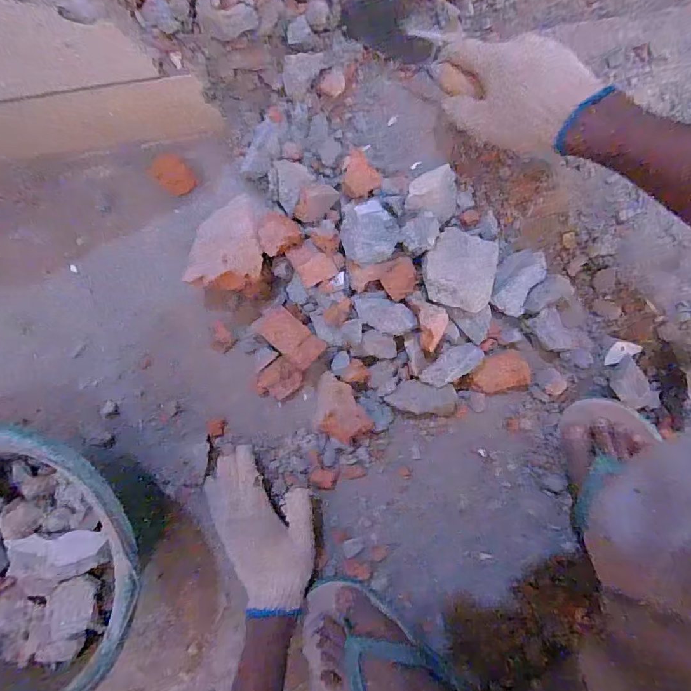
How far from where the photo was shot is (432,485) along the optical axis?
1.686 feet

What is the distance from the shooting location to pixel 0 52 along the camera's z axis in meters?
0.510

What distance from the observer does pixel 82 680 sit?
0.367m

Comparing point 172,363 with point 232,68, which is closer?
point 232,68

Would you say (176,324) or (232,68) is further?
(176,324)

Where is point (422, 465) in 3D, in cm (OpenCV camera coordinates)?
(9.4, 14.5, 51.3)

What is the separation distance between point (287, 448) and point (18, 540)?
0.849 ft

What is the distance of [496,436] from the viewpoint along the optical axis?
0.510m

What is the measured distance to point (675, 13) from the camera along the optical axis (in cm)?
50.5

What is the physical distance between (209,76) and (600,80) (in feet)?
1.517

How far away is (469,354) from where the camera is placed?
477 millimetres

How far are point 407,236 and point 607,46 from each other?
0.361m

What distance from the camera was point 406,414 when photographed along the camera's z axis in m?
0.507

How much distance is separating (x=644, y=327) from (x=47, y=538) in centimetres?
66.1

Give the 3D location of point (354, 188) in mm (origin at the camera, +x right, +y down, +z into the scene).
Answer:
(11, -172, 468)

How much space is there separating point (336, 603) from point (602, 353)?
43.0 cm

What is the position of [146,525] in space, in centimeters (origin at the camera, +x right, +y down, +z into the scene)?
(-23.7, 21.5, 51.9)

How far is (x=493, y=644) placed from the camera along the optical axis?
47.3 centimetres

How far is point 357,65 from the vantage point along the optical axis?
512 mm

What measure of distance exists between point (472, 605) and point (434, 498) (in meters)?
0.125
